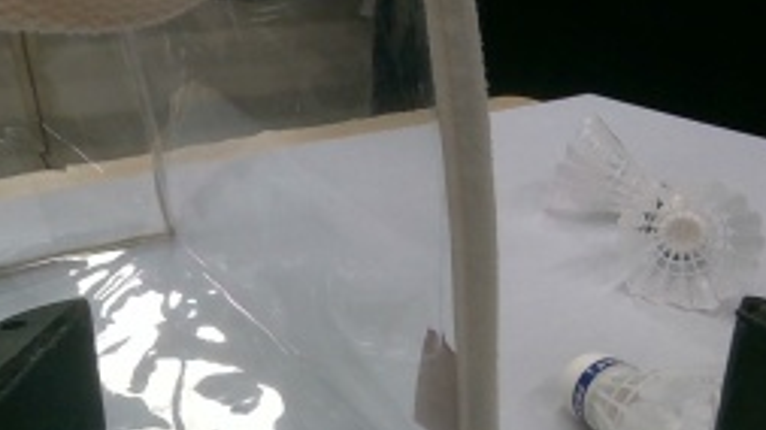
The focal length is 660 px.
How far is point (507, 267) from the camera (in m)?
0.35
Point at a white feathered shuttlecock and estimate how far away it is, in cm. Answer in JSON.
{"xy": [604, 183], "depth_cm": 38.6}
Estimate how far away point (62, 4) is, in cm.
8.8
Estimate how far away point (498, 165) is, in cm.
49.3
